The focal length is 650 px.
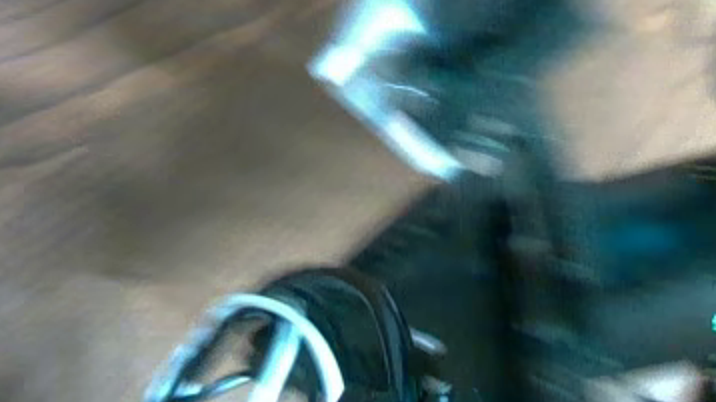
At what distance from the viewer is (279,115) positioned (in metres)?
0.351

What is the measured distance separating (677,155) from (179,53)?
1.452ft

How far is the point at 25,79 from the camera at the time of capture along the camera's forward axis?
0.288 metres

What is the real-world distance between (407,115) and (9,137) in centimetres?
20.7

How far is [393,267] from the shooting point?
173mm

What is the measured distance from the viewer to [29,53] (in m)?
0.292

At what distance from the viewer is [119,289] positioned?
11.14 inches

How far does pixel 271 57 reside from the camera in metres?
0.359

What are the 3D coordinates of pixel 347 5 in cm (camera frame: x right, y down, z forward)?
(-0.6, -12.1, 40.0)

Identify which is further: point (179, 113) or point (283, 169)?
point (283, 169)

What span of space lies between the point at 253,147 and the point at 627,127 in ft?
1.124

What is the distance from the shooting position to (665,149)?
555mm

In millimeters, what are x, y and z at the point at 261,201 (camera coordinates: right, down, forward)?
(-48, 0, 330)

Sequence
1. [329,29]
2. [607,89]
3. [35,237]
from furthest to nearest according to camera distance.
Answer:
[607,89], [329,29], [35,237]

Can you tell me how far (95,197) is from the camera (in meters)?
0.289

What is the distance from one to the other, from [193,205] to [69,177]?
2.11 inches

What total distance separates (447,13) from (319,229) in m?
0.223

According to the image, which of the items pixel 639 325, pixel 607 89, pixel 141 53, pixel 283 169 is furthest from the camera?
pixel 607 89

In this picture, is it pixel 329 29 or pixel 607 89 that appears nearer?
pixel 329 29

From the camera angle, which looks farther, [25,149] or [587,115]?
[587,115]

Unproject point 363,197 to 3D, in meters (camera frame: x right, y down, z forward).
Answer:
(0.004, -0.002, 0.364)

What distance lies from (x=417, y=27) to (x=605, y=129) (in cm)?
42.9

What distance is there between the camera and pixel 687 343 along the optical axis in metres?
0.147
